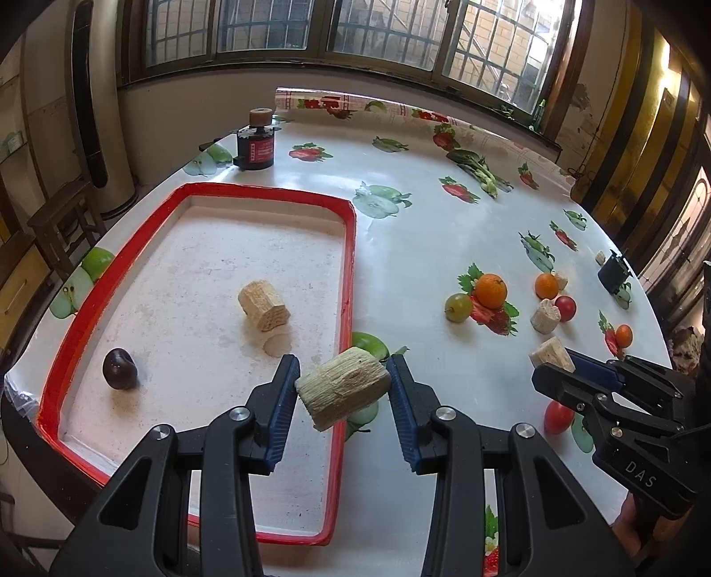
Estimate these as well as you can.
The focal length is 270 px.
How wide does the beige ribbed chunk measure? 25 mm.
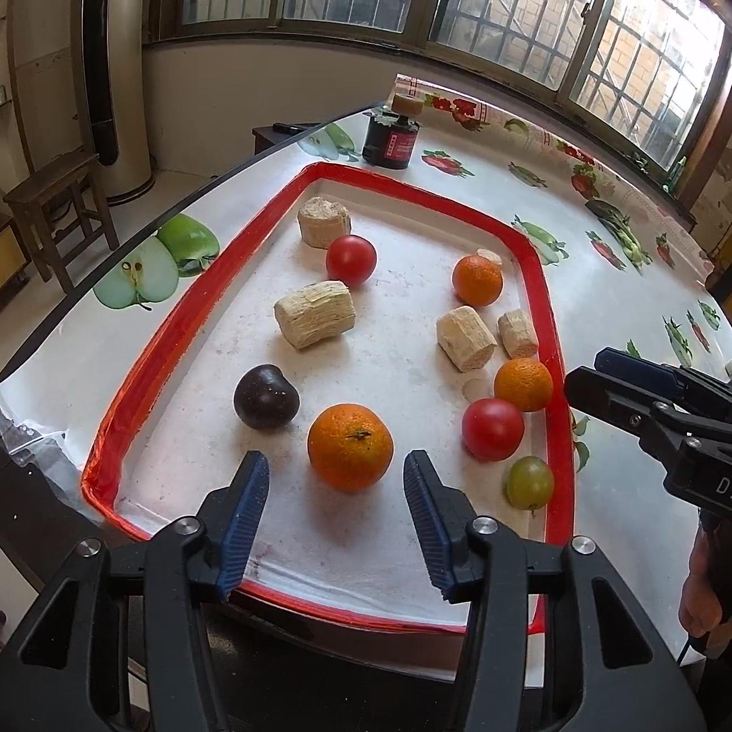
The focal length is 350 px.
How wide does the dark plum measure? 26 mm.
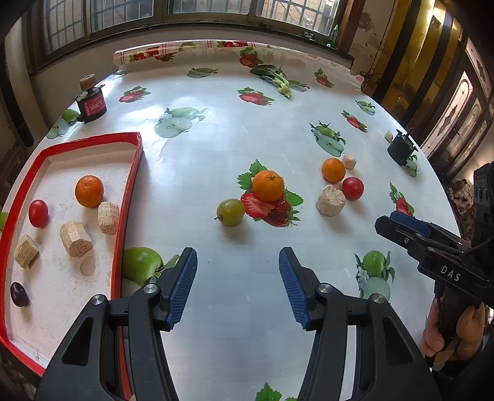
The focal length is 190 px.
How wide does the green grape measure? 28 mm.
